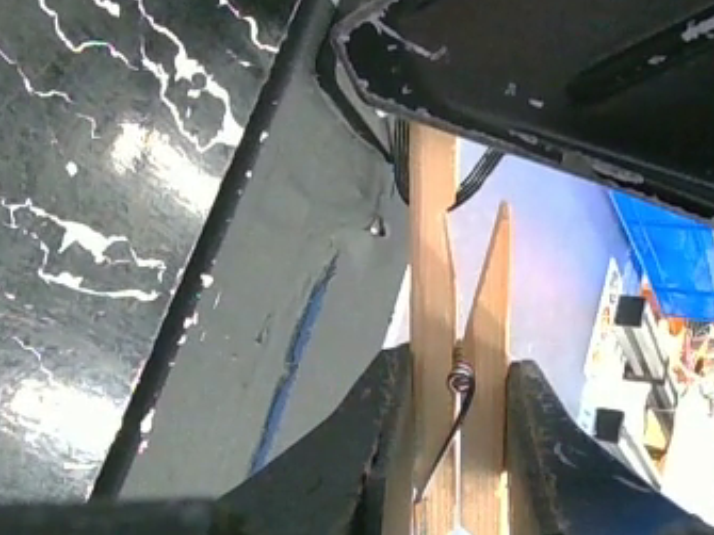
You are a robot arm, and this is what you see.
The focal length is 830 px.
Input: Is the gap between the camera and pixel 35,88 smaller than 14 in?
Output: yes
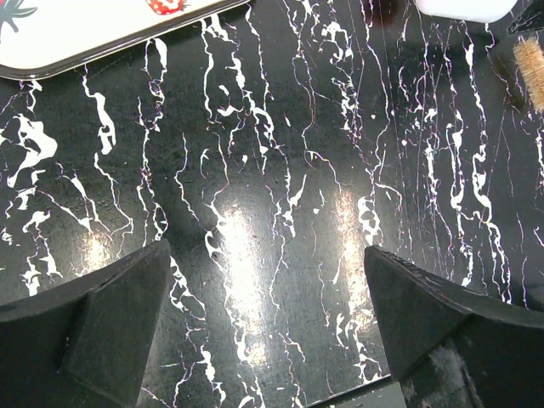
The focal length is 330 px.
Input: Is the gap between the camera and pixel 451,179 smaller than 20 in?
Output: yes
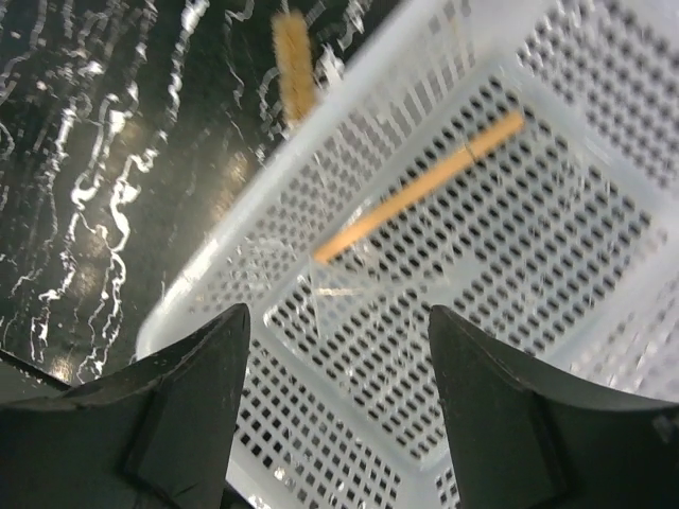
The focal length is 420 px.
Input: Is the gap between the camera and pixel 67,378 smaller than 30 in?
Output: yes
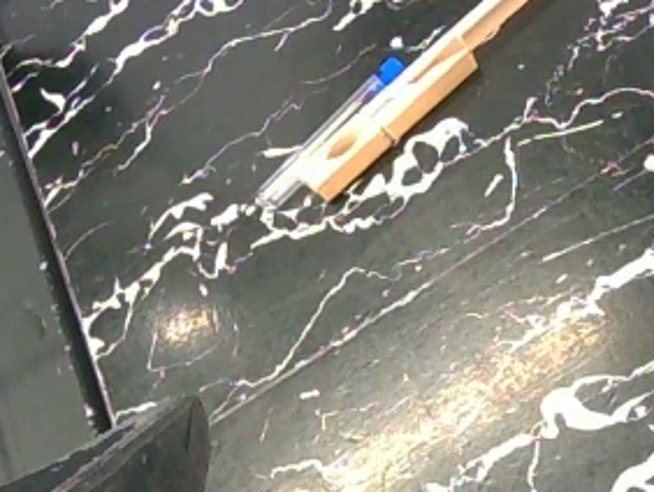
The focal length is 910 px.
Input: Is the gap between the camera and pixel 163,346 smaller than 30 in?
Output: yes
